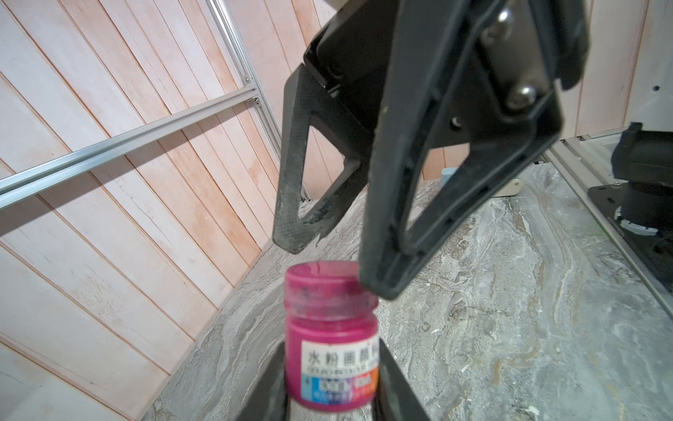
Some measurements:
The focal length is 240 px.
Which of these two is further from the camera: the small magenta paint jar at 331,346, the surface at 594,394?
The surface at 594,394

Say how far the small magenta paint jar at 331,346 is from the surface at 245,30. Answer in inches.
31.7 in

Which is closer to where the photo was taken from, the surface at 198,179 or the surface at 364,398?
The surface at 364,398

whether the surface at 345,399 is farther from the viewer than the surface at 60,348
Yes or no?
No

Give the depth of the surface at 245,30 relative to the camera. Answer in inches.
25.4 in

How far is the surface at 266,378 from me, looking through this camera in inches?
3.0 in

